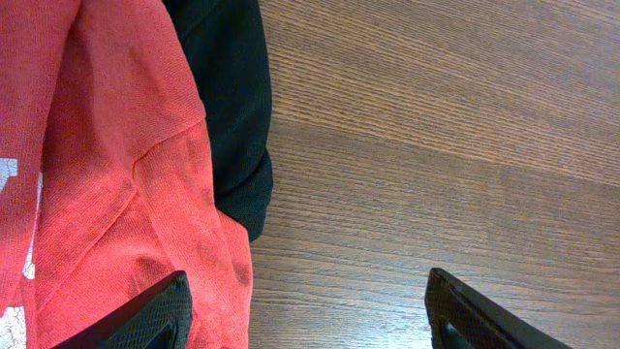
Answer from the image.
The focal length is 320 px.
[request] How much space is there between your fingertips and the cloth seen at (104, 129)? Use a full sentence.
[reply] The gap between the jaw tips and the cloth seen at (104, 129) is about 100 mm.
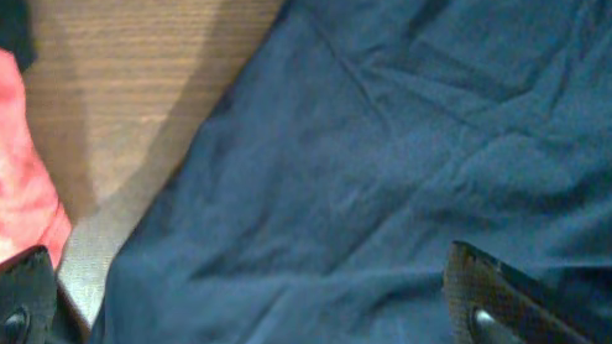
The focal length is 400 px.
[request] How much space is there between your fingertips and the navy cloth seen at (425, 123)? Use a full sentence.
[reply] The gap between the jaw tips and the navy cloth seen at (425, 123) is about 165 mm.
